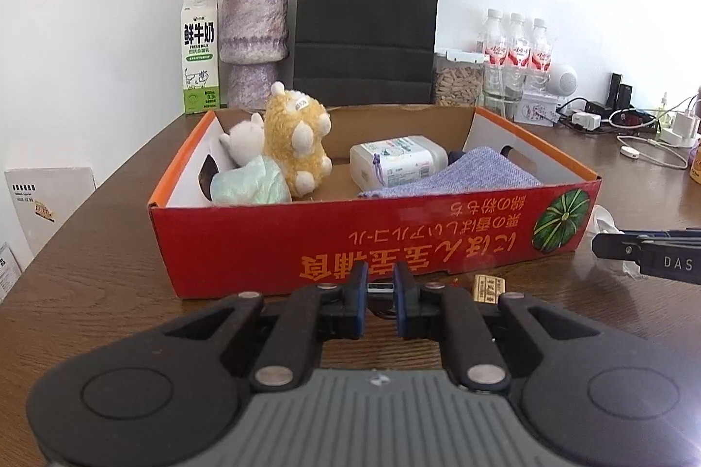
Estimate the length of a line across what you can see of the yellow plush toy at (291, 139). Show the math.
Physical size ≈ 5.0 cm
Edges: (265, 139), (320, 139)
Size in the image = 320 - 265 = 55 px
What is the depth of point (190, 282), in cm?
20.2
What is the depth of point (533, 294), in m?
0.240
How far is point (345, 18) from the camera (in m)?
0.600
